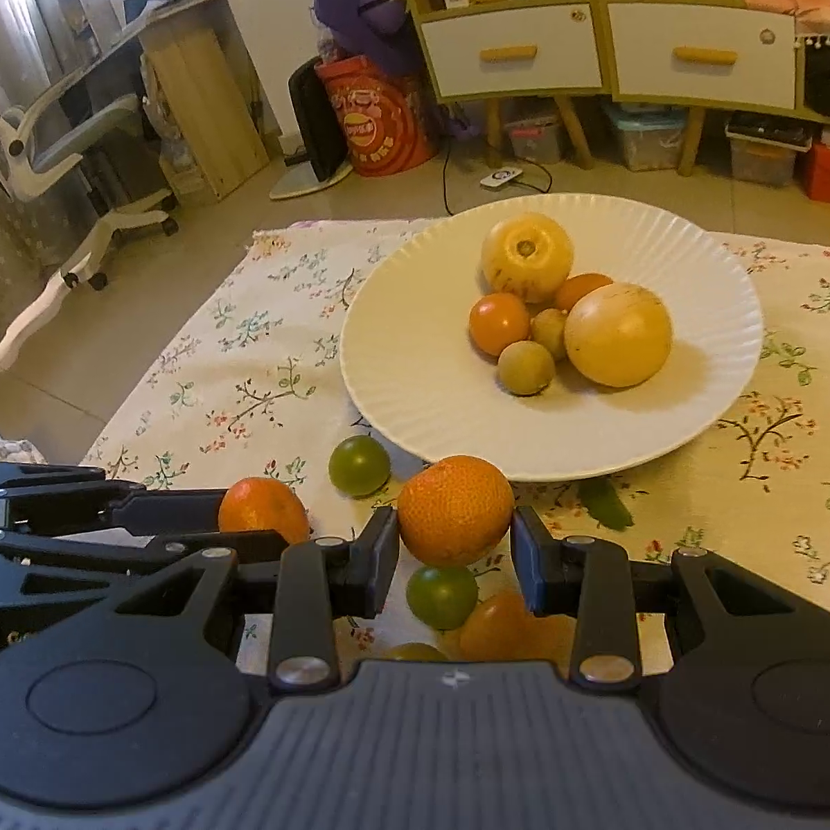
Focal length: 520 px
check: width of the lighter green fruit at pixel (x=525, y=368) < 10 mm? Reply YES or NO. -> NO
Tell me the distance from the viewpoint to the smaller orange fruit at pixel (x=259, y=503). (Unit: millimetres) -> 183
